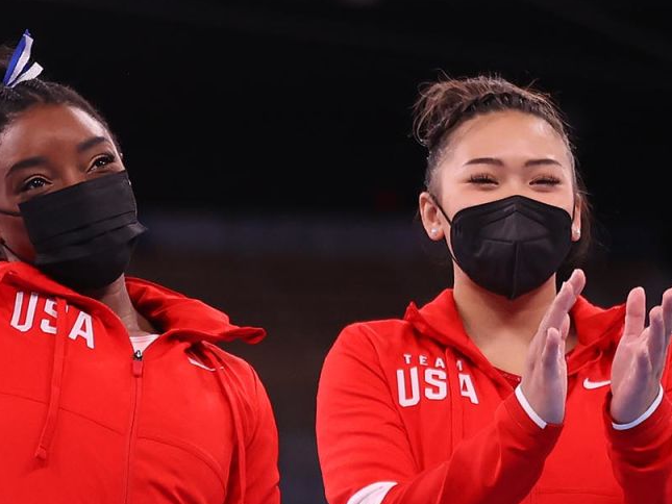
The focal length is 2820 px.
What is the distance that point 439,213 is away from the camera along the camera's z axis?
4337 millimetres

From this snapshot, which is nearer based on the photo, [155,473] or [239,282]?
[155,473]

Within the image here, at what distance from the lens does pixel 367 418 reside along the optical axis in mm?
4009

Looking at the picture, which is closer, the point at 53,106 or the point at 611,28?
the point at 53,106

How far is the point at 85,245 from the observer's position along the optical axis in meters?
3.80

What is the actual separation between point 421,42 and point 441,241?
1070cm

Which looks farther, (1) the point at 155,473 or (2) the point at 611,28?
(2) the point at 611,28

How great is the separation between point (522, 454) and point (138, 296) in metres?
0.91

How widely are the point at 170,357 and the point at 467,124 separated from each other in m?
0.78

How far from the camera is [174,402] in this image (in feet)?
12.2

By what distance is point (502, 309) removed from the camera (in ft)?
14.1

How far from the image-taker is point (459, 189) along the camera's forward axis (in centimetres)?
422

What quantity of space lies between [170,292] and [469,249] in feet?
1.50

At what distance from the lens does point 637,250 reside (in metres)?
20.9

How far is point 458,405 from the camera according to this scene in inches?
161

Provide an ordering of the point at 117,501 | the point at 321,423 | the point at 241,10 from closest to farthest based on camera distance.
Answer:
the point at 117,501 < the point at 321,423 < the point at 241,10

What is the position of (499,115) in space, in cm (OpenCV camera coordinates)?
(25, -21, 433)

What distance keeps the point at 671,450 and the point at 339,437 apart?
615mm

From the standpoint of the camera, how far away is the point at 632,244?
20.9 metres

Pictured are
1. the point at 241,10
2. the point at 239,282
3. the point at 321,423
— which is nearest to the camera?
the point at 321,423

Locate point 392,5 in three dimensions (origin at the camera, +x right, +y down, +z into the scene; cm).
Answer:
(30, -129, 1478)

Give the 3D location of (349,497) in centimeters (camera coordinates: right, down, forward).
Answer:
(2, 33, 381)

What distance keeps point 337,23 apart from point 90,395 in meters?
11.3
